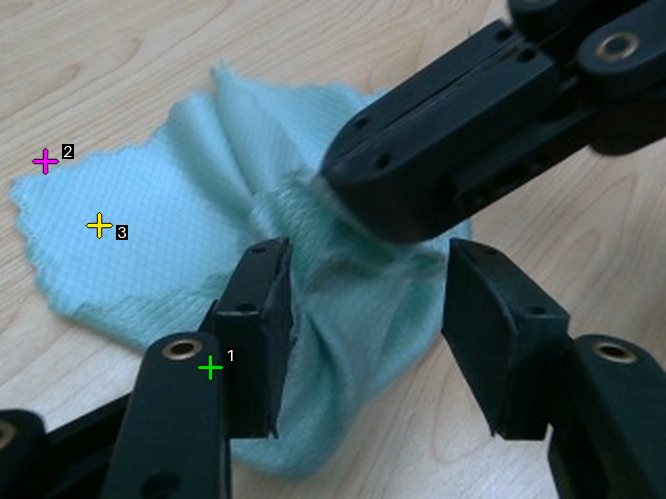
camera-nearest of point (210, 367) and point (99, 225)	Point (210, 367)
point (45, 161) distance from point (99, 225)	4.1 centimeters
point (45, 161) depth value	17.7 centimeters
